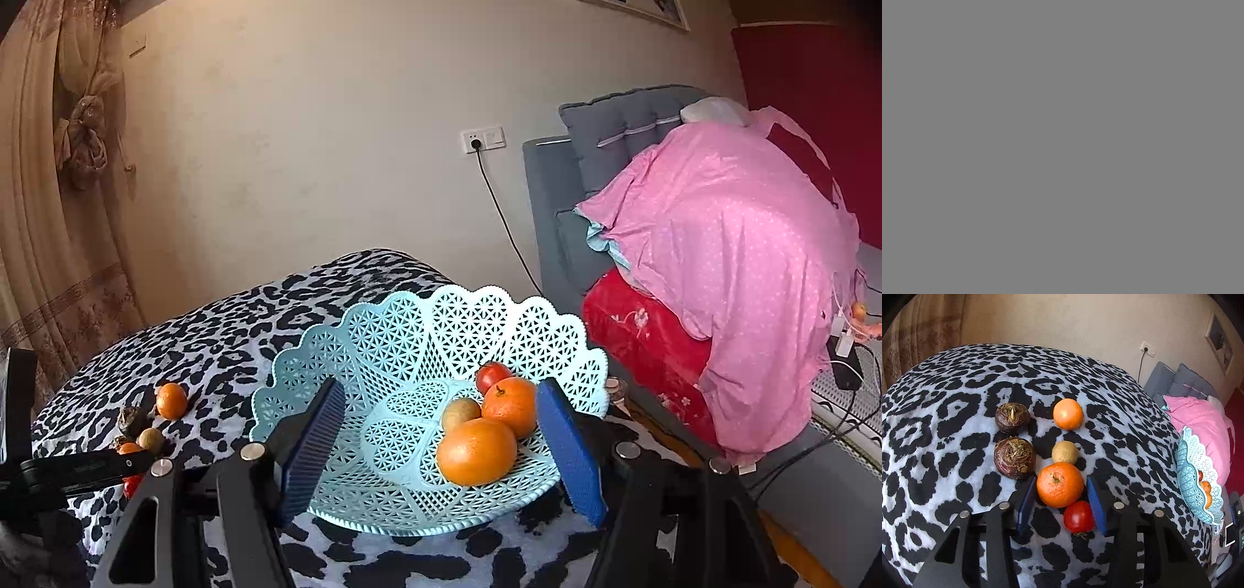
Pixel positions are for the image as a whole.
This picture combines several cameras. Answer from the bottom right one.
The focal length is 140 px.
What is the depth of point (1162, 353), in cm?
83.6
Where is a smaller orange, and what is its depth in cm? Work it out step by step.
Pixel: (1067, 414)
Endpoints: (1065, 398), (1071, 430)
Apparent span = sqrt((1071 - 1065)**2 + (430 - 398)**2) = 33 px
Actual span ~ 4.0 cm
Distance from the camera = focal length * actual span / apparent span = 140 * 4.0 / 33 = 17.0 cm
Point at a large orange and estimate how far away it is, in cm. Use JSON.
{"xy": [1060, 484], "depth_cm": 9.9}
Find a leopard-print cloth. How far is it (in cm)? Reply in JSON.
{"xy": [950, 430], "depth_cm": 12.5}
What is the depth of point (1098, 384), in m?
0.282
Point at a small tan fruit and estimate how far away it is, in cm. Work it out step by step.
Pixel: (1065, 452)
Endpoints: (1051, 450), (1079, 453)
Apparent span = sqrt((1079 - 1051)**2 + (453 - 450)**2) = 28 px
Actual span ~ 2.7 cm
Distance from the camera = focal length * actual span / apparent span = 140 * 2.7 / 28 = 13.5 cm
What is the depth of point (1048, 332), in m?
0.756
